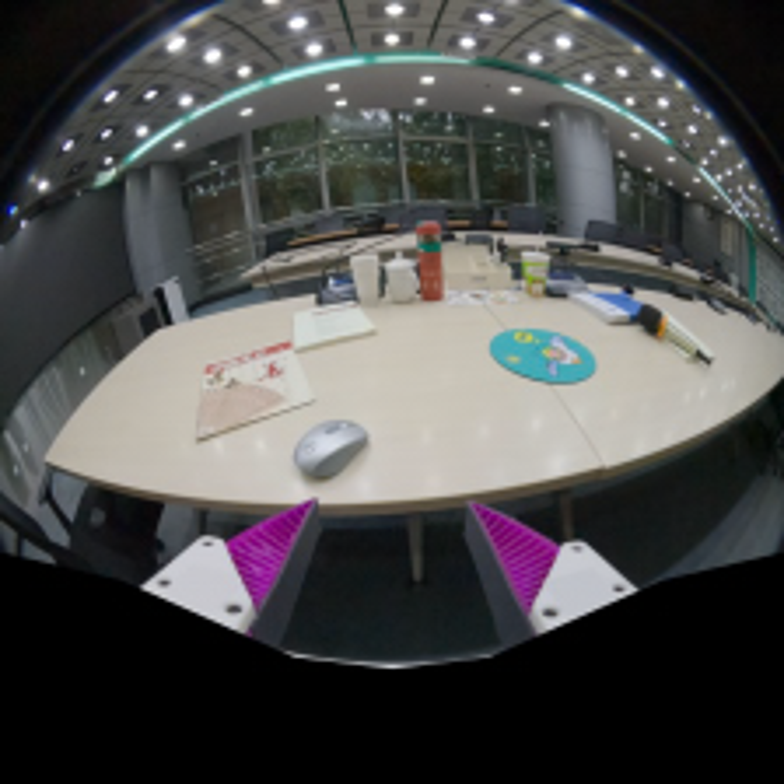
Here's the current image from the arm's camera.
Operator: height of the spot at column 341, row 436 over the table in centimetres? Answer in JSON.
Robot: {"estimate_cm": 2.9}
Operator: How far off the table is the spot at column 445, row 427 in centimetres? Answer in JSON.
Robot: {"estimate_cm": 0.0}
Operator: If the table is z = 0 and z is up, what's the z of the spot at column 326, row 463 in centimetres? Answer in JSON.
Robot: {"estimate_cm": 1.8}
